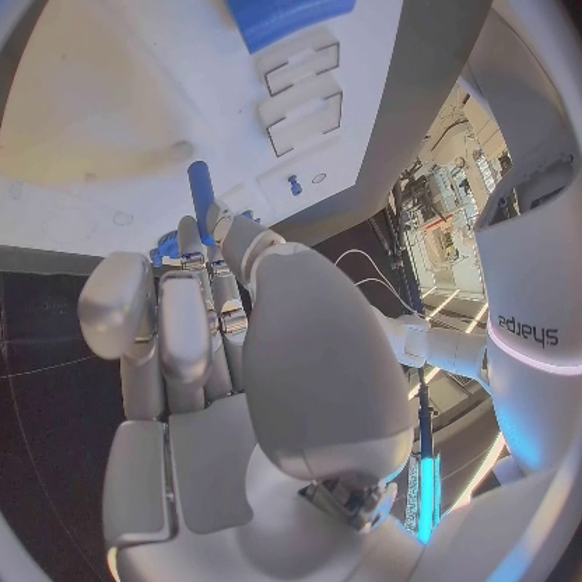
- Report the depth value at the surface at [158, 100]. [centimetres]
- 8 centimetres
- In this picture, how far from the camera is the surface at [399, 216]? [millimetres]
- 704 millimetres
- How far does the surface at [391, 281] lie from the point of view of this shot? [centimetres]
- 77 centimetres
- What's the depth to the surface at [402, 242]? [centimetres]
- 73 centimetres
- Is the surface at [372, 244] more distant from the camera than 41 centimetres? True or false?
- true
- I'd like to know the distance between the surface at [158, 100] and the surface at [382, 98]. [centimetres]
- 22 centimetres
